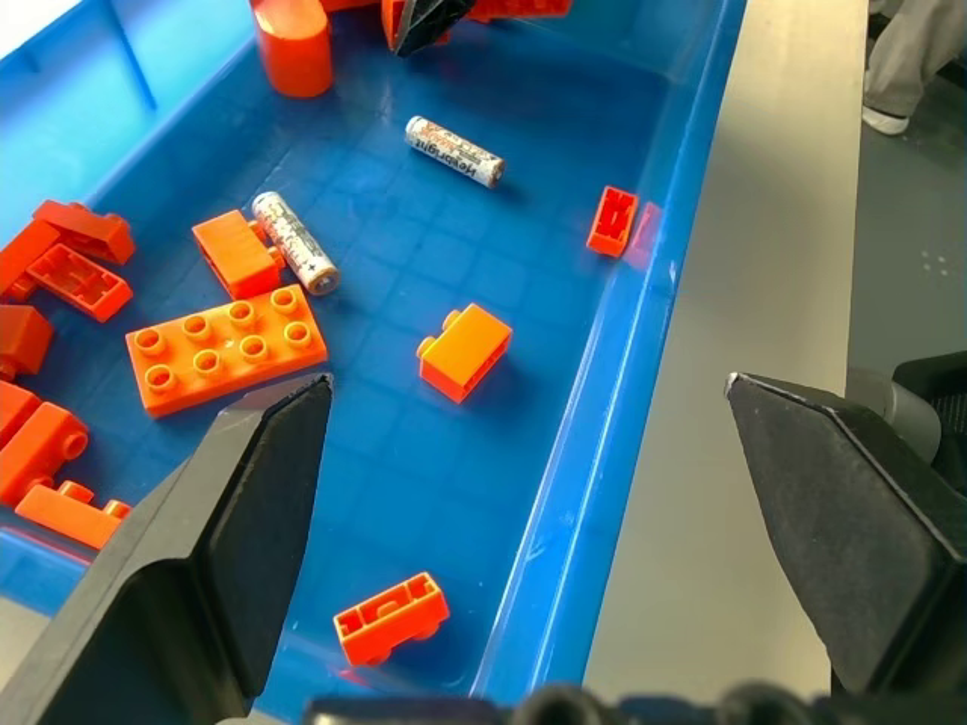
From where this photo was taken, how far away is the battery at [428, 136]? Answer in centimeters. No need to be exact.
25 centimeters.
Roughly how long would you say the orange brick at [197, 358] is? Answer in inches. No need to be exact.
2 inches.
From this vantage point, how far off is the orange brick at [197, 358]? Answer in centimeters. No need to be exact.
19 centimeters.
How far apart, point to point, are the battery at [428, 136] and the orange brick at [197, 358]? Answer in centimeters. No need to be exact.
13 centimeters.
